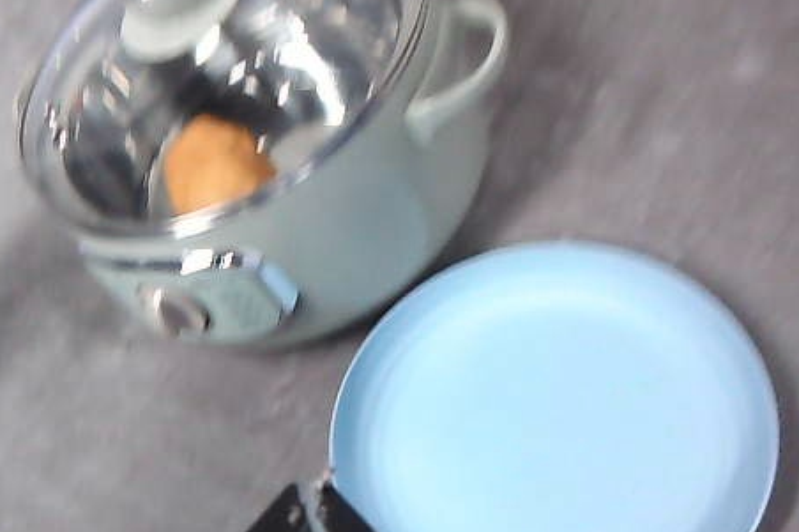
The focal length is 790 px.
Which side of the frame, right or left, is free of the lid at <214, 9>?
right
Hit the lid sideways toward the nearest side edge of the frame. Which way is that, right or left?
left
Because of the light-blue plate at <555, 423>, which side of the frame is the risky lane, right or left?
right
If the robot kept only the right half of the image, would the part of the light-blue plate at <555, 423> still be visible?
yes
